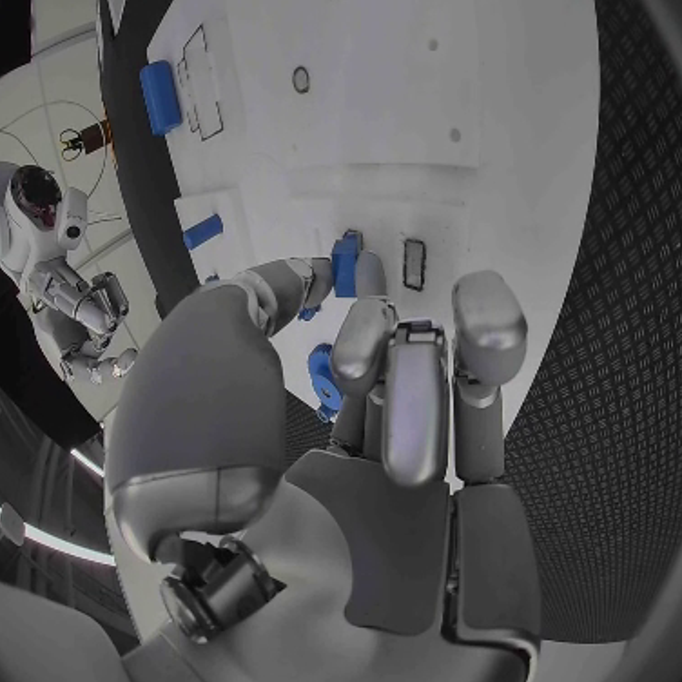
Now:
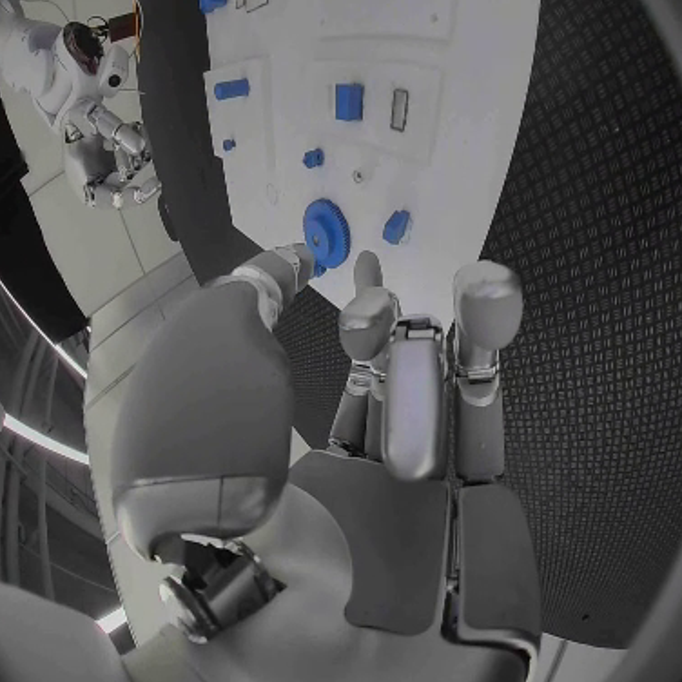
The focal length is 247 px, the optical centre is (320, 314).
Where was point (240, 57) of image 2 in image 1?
[207, 187]
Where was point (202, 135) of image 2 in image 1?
[185, 258]
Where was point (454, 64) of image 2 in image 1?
[485, 197]
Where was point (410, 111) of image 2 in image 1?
[429, 267]
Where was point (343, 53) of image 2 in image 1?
[328, 187]
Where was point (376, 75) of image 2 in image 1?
[378, 219]
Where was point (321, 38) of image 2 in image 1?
[297, 168]
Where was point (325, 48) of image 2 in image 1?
[303, 180]
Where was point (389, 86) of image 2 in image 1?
[397, 234]
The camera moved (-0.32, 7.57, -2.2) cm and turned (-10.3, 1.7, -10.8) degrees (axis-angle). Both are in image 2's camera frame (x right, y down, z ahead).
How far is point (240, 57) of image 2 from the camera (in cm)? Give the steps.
Same point in image 1: (207, 187)
Lens distortion: too large to triangulate
Depth by eye: about 21.9 cm
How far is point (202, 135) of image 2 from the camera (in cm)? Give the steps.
Same point in image 1: (185, 258)
Lens distortion: too large to triangulate
Depth by eye: about 37.5 cm
